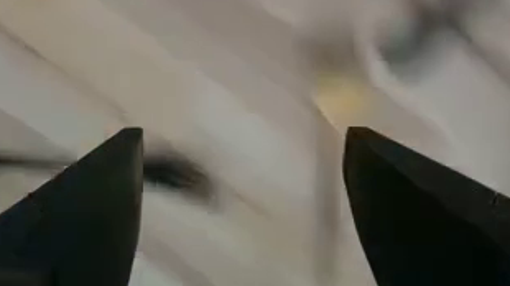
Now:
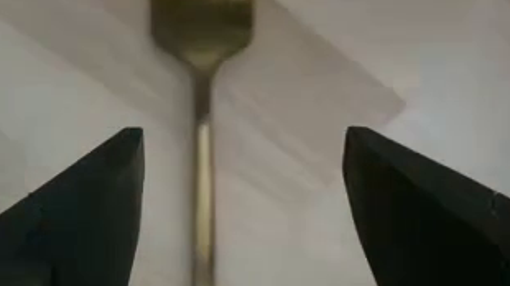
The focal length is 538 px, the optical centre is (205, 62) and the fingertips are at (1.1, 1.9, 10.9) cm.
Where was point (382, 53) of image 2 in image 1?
[430, 107]
